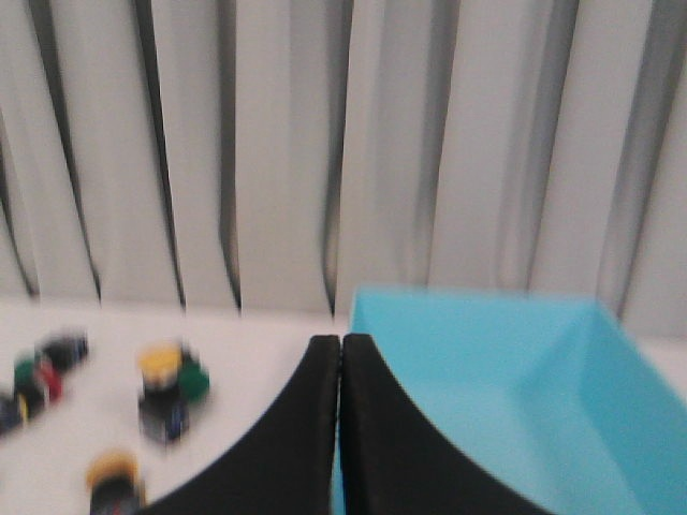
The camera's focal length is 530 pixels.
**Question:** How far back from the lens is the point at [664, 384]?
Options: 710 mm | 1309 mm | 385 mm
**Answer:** 385 mm

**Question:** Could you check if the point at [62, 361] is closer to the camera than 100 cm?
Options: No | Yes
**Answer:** Yes

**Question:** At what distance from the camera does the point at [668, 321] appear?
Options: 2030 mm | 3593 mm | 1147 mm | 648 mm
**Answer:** 648 mm

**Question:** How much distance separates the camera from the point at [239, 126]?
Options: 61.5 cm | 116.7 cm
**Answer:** 61.5 cm

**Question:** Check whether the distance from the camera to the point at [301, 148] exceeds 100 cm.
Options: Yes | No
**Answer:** No

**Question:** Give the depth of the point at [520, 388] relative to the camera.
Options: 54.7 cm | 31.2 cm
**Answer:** 54.7 cm

